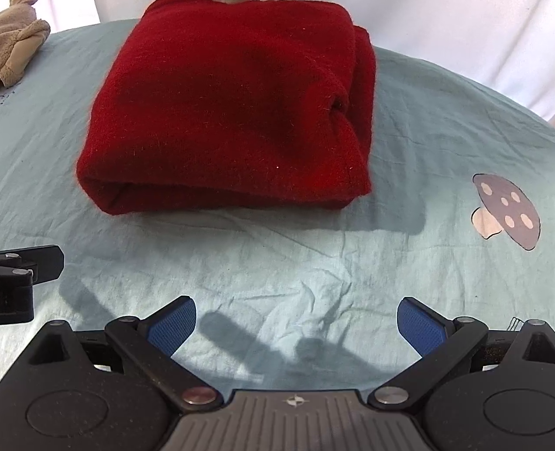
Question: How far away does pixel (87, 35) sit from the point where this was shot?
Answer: 40.3 centimetres

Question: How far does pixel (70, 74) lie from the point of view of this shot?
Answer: 36.1 centimetres

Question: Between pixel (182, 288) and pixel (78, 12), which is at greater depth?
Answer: pixel (78, 12)

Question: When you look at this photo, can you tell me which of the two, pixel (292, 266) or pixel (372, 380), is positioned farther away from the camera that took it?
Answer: pixel (292, 266)

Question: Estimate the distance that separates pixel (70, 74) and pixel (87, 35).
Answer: 10.9 centimetres

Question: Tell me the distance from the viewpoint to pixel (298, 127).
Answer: 21.9 centimetres

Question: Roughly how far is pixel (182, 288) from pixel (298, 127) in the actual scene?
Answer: 14.6 centimetres

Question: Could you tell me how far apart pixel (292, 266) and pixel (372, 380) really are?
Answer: 10.7 centimetres

